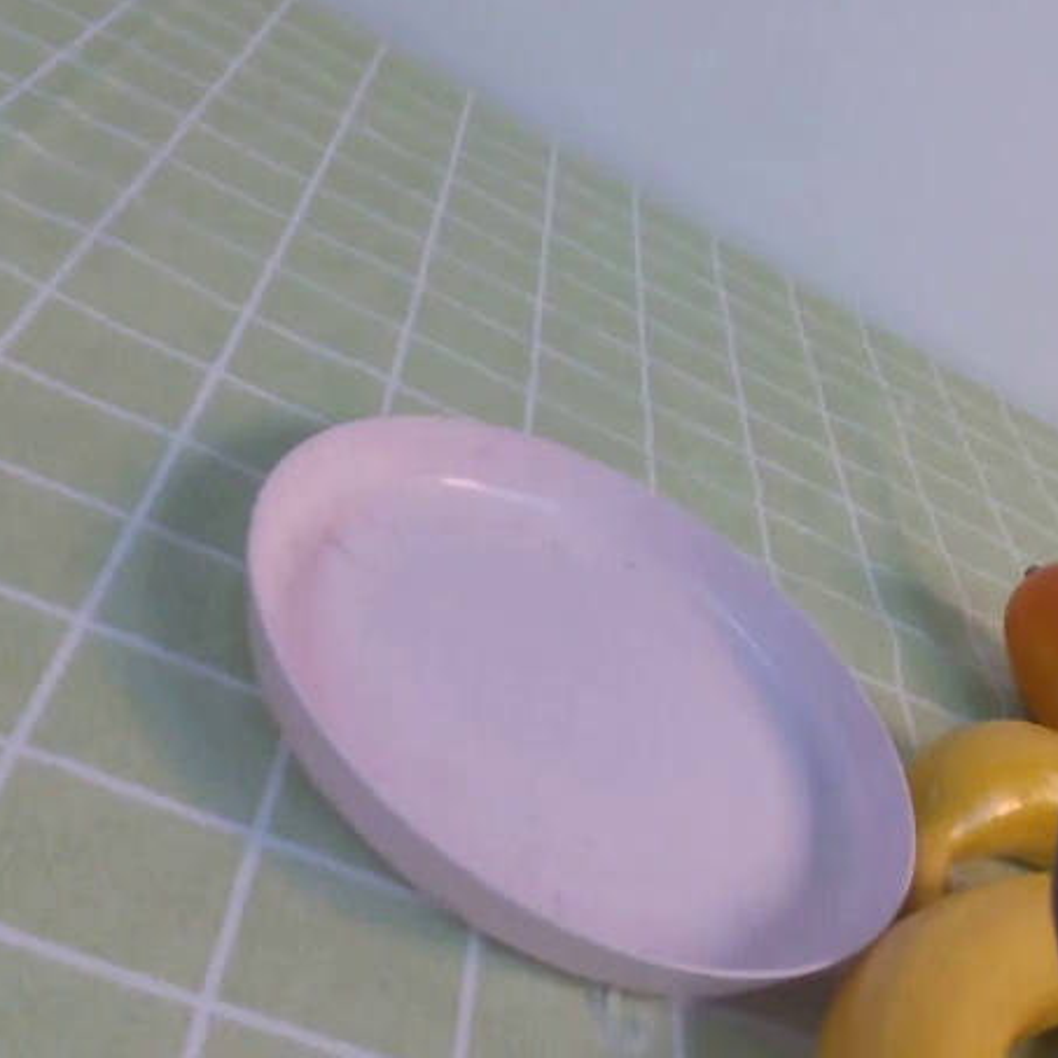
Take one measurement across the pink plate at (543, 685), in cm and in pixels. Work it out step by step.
True size: about 17.9 cm
Edges: (276, 468), (855, 951)
Size in the image = sqrt((855 - 276)^2 + (951 - 468)^2) = 754 px
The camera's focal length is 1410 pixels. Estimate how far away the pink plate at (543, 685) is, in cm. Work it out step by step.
Distance from the camera = focal length * true size / size in the image = 1410 * 17.9 / 754 = 33.5 cm
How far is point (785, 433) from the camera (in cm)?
59.9
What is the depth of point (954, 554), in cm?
59.4
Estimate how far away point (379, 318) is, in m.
0.48
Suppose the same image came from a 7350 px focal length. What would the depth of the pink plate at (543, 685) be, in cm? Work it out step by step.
Distance from the camera = focal length * true size / size in the image = 7350 * 17.9 / 754 = 174.5 cm
